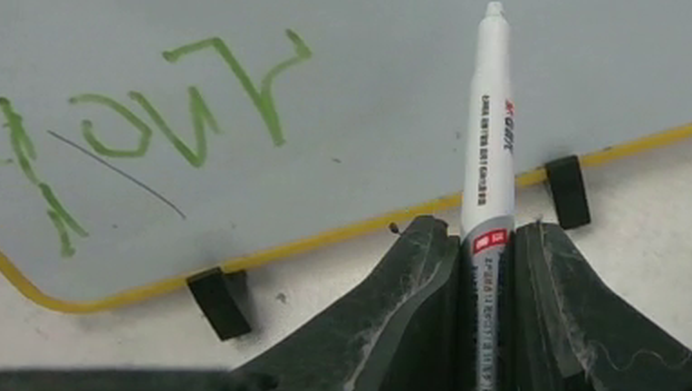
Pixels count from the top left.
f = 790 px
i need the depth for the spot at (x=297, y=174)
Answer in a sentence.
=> In this image, the depth of the spot at (x=297, y=174) is roughly 297 mm.
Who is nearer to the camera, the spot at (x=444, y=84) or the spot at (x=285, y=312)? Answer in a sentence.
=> Between the spot at (x=444, y=84) and the spot at (x=285, y=312), the one that comes first in depth is the spot at (x=444, y=84).
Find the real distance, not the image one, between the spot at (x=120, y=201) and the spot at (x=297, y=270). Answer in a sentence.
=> The 3D distance between the spot at (x=120, y=201) and the spot at (x=297, y=270) comes to 76 mm.
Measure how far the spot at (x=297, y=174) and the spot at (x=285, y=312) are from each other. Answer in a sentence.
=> Measured point to point, the spot at (x=297, y=174) and the spot at (x=285, y=312) are 67 mm apart.
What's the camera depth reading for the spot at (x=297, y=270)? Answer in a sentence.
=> The depth of the spot at (x=297, y=270) is 338 mm.
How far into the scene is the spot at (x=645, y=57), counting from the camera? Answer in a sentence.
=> The camera sees the spot at (x=645, y=57) at a depth of 260 mm.
